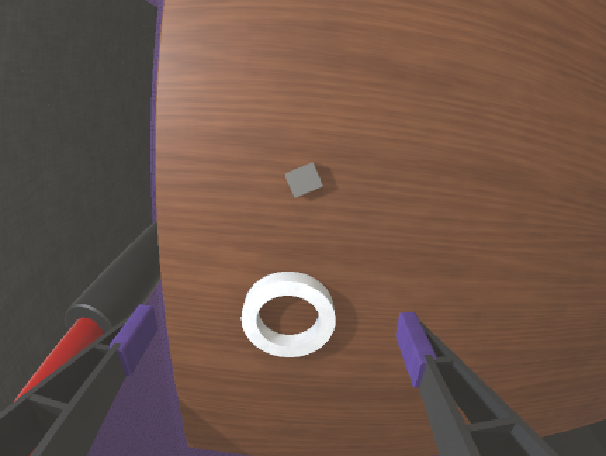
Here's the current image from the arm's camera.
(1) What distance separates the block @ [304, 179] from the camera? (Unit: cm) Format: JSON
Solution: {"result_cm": 36.0}
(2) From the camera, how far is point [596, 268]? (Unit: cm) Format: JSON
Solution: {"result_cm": 42.1}
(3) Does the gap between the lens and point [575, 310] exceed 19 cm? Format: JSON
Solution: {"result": true}
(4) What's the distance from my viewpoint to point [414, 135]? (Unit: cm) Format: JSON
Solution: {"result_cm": 35.8}
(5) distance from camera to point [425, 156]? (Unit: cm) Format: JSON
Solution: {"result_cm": 36.6}
